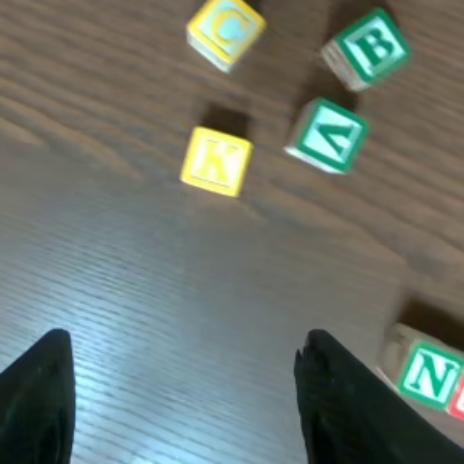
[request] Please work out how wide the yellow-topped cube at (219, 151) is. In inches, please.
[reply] 1.3
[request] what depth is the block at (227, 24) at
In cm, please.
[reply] 27.2
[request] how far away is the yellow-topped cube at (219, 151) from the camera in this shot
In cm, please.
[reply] 27.3
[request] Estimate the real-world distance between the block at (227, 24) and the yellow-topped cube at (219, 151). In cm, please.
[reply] 6.6
